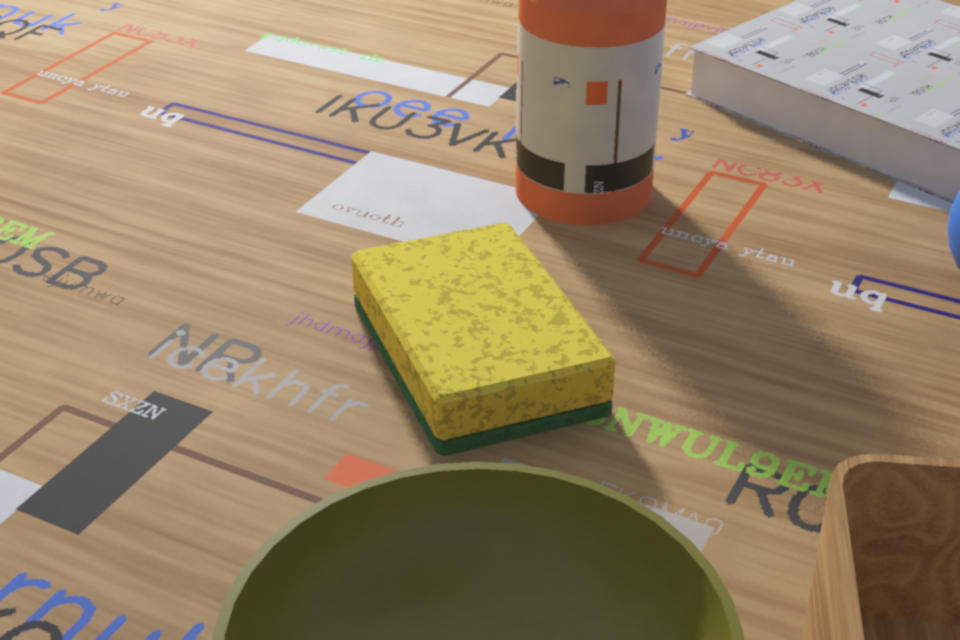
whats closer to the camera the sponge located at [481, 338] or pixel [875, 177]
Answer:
The sponge located at [481, 338]
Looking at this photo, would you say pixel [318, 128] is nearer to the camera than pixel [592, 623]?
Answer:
No
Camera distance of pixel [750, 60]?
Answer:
Roughly 672 mm
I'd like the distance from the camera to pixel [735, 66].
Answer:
Roughly 672 mm
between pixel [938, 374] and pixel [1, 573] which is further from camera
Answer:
Pixel [938, 374]
